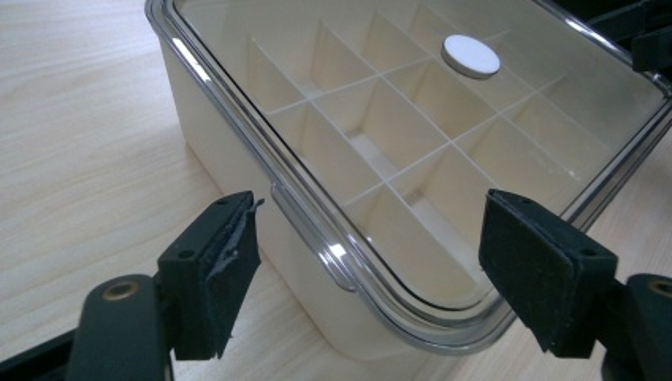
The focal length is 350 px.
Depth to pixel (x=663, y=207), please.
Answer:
30.0 centimetres
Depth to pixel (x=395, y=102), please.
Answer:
21.7 centimetres
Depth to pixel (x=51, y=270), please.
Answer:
15.6 centimetres
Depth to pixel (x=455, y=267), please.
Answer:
15.5 centimetres
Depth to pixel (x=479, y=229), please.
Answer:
20.9 centimetres
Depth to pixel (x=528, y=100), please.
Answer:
25.9 centimetres
